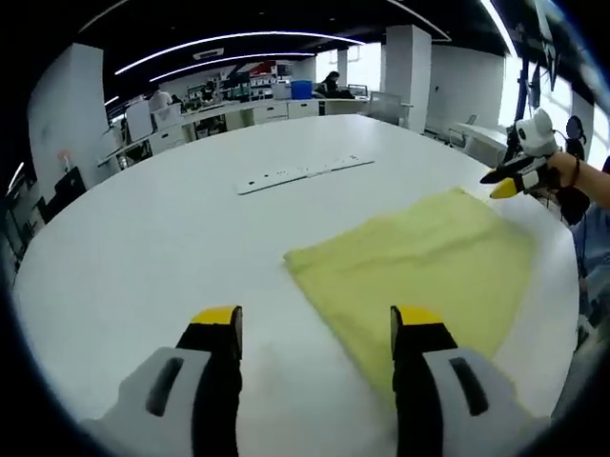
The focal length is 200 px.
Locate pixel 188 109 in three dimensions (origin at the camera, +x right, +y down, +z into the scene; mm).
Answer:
(-2983, -2727, 3507)

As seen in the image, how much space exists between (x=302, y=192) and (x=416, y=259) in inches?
7.86

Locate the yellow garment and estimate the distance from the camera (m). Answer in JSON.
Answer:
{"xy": [419, 271], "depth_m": 0.187}

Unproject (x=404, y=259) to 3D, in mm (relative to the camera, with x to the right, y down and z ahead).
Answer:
(99, 38, 202)

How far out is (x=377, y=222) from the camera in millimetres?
254

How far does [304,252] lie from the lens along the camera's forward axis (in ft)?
0.711

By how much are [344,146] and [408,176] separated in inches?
8.24

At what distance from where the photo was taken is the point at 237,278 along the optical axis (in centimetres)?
19.3

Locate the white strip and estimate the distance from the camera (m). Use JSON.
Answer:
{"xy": [303, 173], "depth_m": 0.369}

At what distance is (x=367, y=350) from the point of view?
130 millimetres

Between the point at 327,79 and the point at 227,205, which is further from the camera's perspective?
the point at 327,79

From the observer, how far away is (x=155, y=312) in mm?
149

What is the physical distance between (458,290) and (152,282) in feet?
1.148

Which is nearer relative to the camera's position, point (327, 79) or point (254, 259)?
point (254, 259)

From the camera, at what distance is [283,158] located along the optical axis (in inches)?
17.39

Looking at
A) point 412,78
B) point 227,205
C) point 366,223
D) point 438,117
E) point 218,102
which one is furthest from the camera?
point 218,102

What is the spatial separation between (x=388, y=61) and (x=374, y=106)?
2.478m

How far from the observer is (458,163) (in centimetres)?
46.9

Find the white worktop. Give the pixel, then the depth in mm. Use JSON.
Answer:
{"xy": [142, 248], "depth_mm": 222}

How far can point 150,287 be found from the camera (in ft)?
0.567
